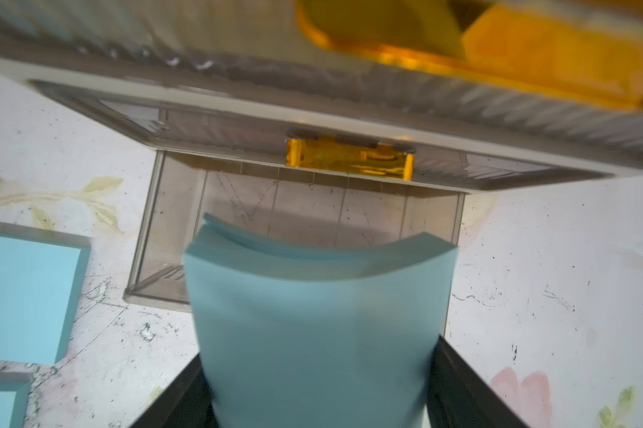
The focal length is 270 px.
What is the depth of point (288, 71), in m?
0.060
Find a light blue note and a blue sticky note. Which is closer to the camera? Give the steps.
Light blue note: pixel (350, 377), depth ≈ 7.1 cm
Blue sticky note: pixel (13, 279), depth ≈ 18.7 cm
Comparison: 7.1 < 18.7
Answer: light blue note
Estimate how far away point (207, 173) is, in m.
0.221
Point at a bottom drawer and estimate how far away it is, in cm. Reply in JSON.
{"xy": [310, 208], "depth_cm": 23.0}
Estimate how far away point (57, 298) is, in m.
0.190
